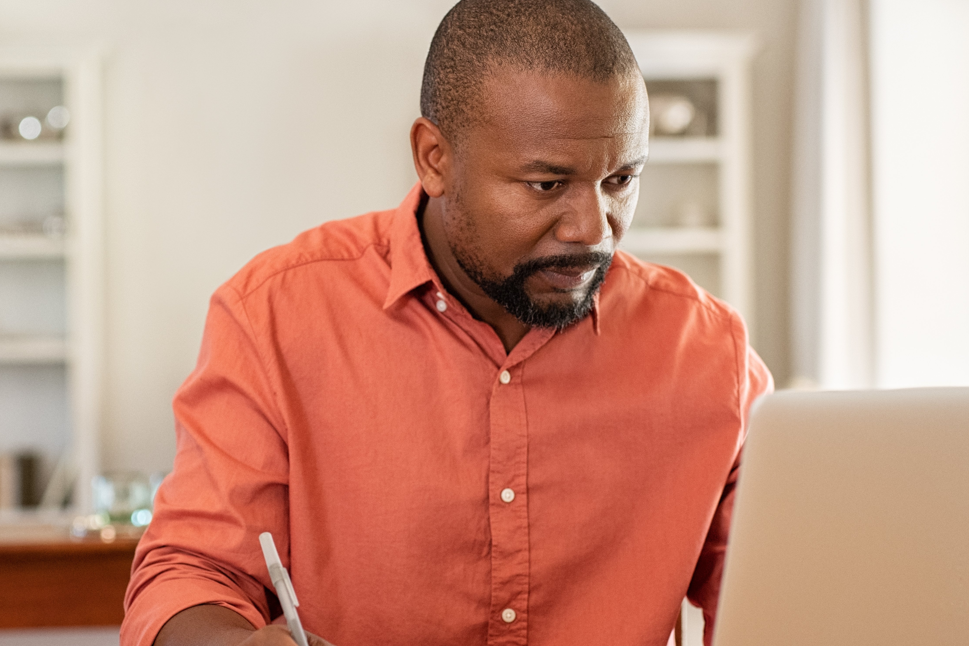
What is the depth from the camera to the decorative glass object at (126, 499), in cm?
225.8
